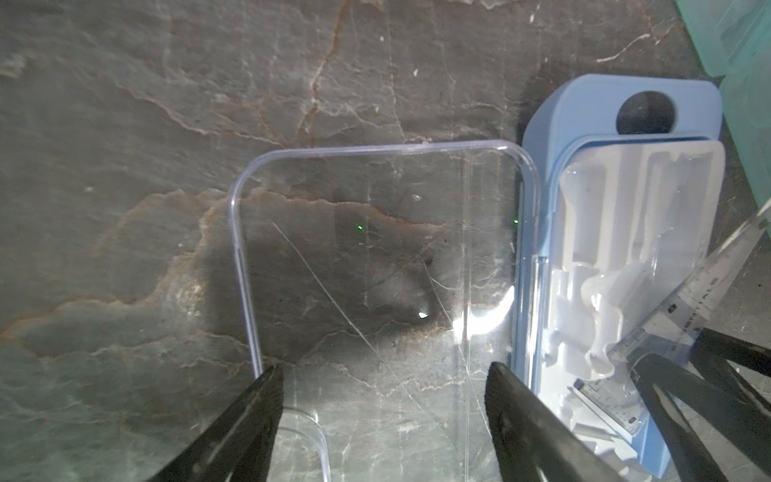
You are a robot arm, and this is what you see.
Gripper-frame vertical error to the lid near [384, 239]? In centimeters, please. 4.0cm up.
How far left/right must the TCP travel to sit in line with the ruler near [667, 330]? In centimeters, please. 13.5cm to the right.
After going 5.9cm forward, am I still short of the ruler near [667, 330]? No.
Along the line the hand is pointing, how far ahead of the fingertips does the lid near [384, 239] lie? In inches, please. Roughly 1.0in.
